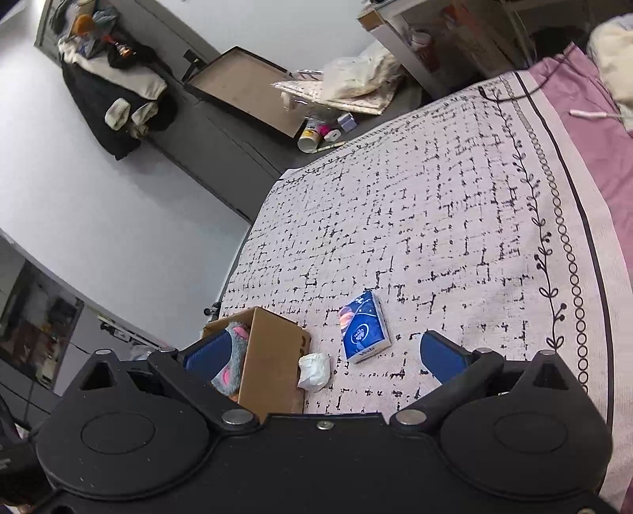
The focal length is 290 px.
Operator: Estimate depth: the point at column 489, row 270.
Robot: It's roughly 24.8 centimeters from the lens.
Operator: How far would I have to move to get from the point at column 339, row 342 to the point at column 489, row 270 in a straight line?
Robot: Roughly 19.2 centimeters in a straight line.
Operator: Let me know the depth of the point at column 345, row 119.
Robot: Roughly 71.7 centimeters.
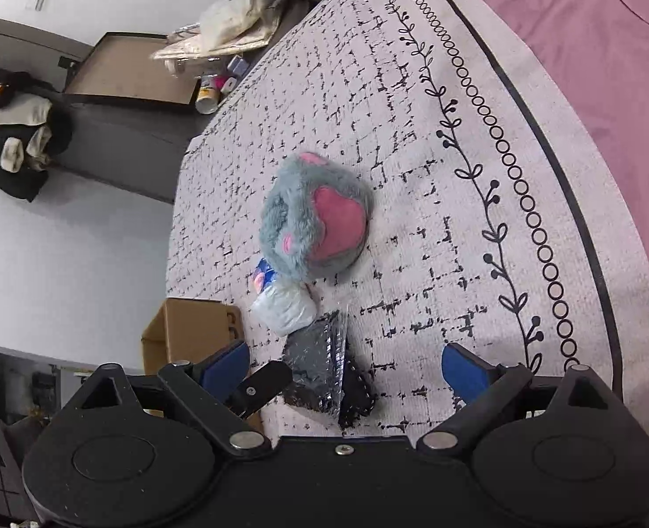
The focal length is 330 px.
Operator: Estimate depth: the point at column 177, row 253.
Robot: It's roughly 58.3 centimeters from the lens.
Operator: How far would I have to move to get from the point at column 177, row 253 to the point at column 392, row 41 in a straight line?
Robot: Roughly 50.8 centimeters in a straight line.
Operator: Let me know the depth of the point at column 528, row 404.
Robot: Roughly 7.4 centimeters.
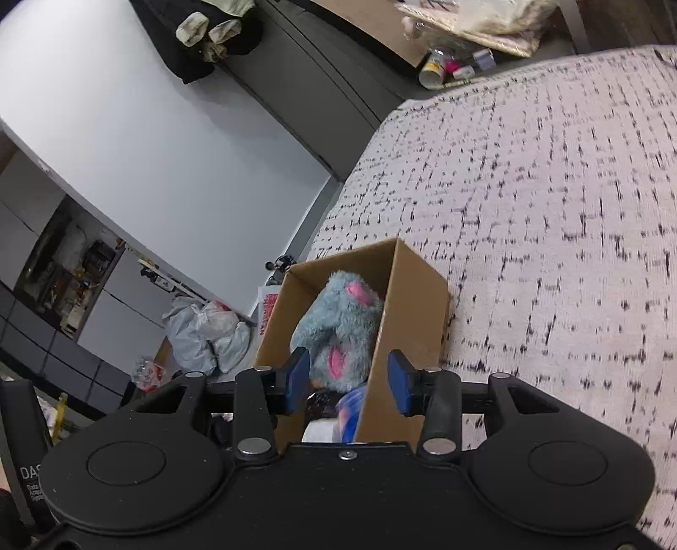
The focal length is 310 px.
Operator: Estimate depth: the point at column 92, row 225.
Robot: It's roughly 192.7 centimeters from the lens.
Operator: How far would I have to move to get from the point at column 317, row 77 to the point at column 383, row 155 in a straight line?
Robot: Roughly 86.8 centimeters in a straight line.
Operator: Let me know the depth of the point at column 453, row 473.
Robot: Roughly 4.8 centimeters.
